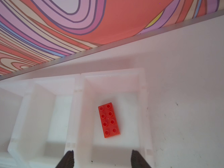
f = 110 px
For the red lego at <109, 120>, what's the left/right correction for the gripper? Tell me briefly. 1.9 cm right to line up with the red lego at <109, 120>.
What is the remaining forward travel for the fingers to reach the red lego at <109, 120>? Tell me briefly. Something like 12.2 cm.
